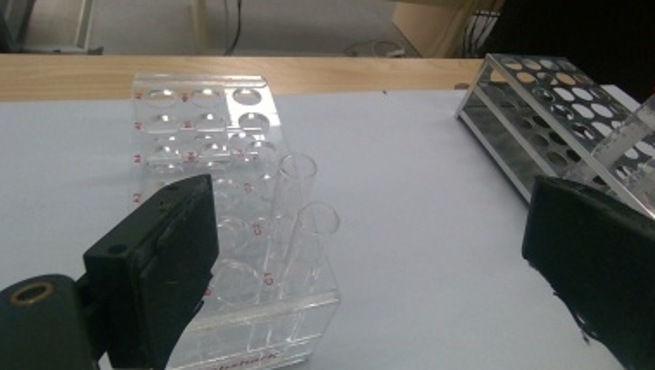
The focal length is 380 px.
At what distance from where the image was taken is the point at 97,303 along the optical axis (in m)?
0.064

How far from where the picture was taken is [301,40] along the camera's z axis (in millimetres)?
1866

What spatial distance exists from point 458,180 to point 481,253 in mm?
75

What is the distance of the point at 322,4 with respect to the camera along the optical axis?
7.306ft

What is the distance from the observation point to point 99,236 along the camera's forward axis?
224 millimetres

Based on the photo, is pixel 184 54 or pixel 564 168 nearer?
pixel 564 168

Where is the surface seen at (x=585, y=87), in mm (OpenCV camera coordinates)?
(236, -89, 339)

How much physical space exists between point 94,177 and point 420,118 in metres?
0.289

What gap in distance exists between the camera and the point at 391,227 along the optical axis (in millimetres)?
276

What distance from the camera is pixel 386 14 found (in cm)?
232.3

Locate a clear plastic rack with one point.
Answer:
(220,194)

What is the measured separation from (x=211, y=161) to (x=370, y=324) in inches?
5.13

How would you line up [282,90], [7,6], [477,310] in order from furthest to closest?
[7,6] > [282,90] > [477,310]

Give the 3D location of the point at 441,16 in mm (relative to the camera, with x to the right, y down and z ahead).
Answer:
(546, -806, 1790)

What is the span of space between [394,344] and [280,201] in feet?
0.363

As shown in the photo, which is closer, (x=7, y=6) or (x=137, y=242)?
(x=137, y=242)

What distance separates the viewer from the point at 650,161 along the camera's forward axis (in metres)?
0.255

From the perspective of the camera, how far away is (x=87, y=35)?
5.040ft
